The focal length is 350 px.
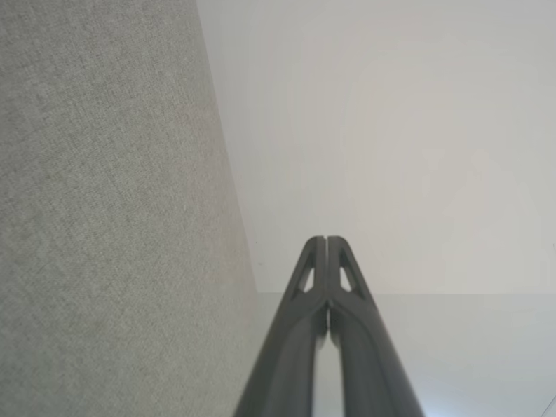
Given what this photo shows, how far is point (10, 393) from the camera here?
0.505 feet

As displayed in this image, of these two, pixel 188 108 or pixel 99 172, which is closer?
pixel 99 172

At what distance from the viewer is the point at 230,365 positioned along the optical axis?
15.74 inches

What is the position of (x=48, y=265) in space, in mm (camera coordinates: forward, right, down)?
(168, -101, 25)

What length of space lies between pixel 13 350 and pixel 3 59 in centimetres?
11.6

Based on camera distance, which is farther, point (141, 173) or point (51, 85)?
point (141, 173)

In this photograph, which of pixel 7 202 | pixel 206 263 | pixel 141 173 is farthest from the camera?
pixel 206 263

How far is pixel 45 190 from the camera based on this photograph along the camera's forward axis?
165 mm

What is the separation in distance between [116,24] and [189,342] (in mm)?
235

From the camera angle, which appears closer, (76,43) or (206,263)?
(76,43)

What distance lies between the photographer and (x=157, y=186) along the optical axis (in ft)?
0.81

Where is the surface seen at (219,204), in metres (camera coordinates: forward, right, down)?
(0.369, -0.059, -0.005)

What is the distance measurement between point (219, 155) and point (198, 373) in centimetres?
20.9

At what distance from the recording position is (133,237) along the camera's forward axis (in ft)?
0.73

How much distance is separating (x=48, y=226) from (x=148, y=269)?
0.08 metres

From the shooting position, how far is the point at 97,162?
0.20 meters

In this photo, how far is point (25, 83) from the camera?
0.15m

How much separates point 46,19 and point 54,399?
0.17m

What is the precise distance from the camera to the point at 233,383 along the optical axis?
0.41m

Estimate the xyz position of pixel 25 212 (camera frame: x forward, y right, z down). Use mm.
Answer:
(156, -104, 1)

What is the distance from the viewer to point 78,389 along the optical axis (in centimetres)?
18.6

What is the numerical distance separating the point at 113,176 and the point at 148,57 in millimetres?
91

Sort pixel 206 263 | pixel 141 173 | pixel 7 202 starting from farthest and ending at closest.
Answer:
1. pixel 206 263
2. pixel 141 173
3. pixel 7 202
